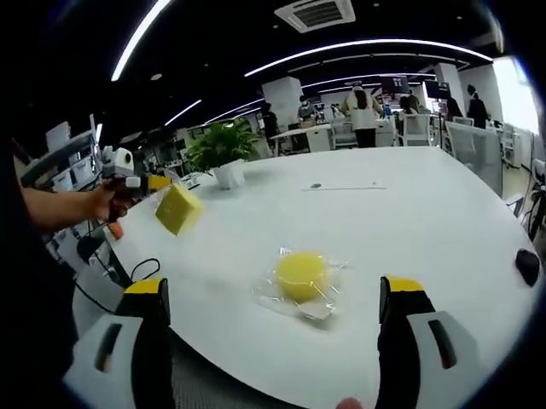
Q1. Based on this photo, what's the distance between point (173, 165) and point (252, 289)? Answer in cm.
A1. 593.9

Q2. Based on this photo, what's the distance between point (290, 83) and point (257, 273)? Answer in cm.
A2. 591.8

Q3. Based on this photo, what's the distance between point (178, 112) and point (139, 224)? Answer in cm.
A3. 556.9

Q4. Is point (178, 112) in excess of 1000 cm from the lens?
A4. No

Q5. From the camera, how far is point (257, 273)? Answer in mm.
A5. 330

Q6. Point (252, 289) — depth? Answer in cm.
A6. 29.7

